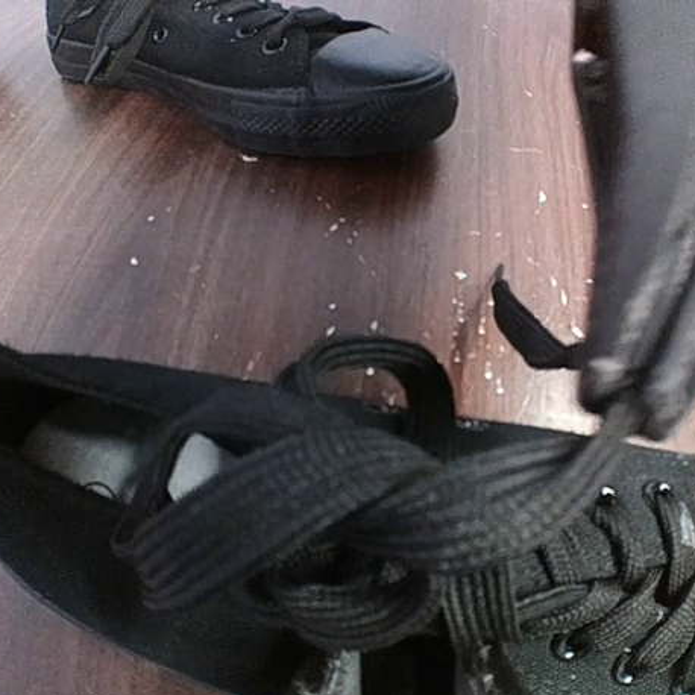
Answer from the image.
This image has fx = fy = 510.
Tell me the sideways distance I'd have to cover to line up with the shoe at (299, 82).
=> 4.1 cm to the left
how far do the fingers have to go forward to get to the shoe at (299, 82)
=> 13.6 cm
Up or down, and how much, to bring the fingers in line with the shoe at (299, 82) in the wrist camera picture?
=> 12.0 cm up
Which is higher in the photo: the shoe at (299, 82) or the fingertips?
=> the shoe at (299, 82)
